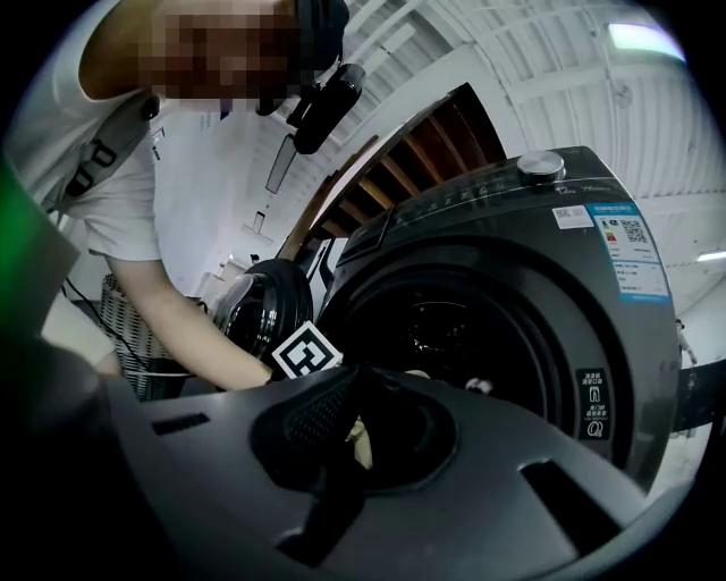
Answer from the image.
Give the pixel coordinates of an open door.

[260, 305]

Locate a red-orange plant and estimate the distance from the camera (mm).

I can't answer that: there isn't a red-orange plant in the photo.

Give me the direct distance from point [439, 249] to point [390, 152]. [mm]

1587 mm

